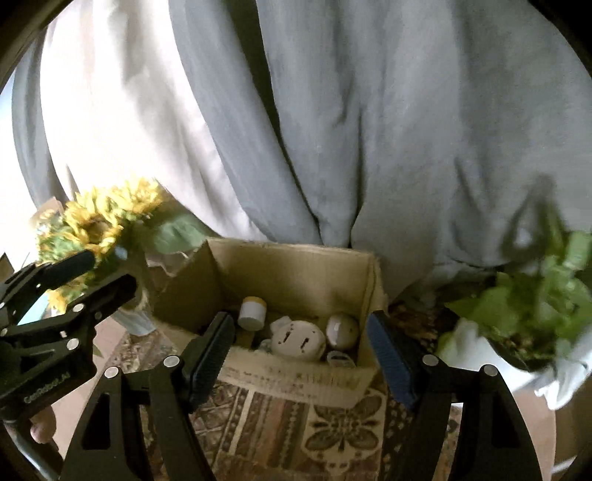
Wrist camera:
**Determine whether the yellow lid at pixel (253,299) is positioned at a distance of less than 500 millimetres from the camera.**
Yep.

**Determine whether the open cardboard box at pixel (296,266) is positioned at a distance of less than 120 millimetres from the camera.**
Nope.

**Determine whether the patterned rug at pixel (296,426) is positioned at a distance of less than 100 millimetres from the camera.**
Nope.

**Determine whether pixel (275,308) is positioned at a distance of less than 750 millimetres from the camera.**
Yep.

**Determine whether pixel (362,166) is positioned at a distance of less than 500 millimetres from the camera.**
Yep.

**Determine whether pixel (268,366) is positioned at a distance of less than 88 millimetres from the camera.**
Nope.

